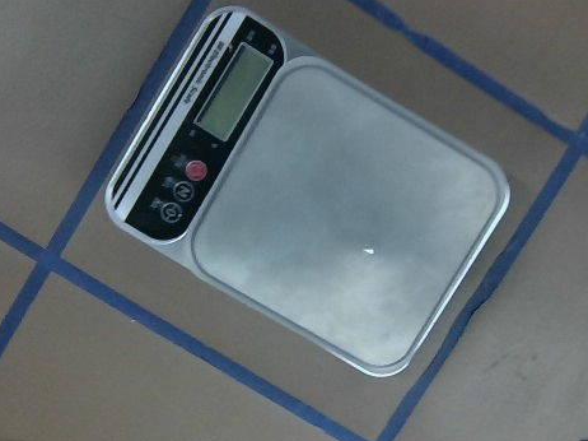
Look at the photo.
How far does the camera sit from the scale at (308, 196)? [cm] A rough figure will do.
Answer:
around 33 centimetres
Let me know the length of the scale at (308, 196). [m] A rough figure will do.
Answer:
around 0.20 metres
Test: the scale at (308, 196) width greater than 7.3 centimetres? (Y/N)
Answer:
Y
